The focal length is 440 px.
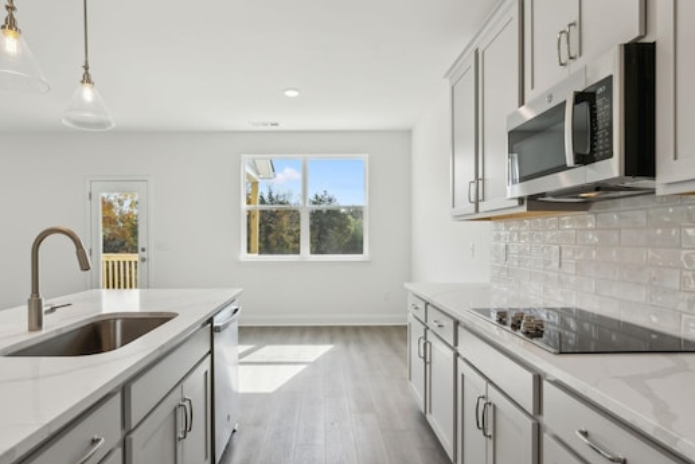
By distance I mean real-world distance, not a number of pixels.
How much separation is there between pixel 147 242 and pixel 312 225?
2.24 metres

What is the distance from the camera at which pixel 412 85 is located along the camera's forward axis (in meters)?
4.15

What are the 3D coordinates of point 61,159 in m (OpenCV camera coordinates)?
(-3.88, -0.98, 5.70)

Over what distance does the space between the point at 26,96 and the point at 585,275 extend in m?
5.17

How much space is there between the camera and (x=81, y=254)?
155 cm

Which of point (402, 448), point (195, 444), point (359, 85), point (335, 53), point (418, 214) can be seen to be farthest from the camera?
point (418, 214)

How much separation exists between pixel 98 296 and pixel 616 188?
2.54 meters

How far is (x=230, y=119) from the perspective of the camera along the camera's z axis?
16.8 feet

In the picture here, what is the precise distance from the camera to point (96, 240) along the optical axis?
18.6 ft

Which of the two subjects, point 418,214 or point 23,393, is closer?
point 23,393

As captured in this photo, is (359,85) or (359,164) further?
(359,164)

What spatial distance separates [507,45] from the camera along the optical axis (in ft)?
7.15

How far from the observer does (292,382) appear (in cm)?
349

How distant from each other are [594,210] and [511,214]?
1.31 feet

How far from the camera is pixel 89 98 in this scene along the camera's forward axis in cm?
217

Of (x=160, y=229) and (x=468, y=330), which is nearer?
(x=468, y=330)

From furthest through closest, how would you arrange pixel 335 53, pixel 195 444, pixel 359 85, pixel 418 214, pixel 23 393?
pixel 418 214
pixel 359 85
pixel 335 53
pixel 195 444
pixel 23 393

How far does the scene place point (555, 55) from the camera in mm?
1748

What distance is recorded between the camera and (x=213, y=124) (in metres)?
5.36

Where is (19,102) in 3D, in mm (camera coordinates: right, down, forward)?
(-3510, -1379, 4482)

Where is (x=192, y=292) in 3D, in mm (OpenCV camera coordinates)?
(-942, 368, 2581)

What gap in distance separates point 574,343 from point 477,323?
408 mm

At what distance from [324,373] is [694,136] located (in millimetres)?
3163
